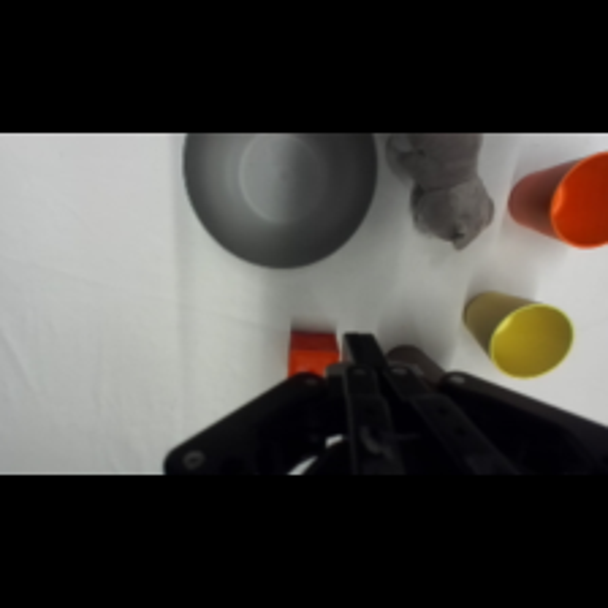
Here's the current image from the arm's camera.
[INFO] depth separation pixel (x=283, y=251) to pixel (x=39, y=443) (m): 0.123
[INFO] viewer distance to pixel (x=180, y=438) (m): 0.456
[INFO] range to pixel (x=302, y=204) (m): 0.359
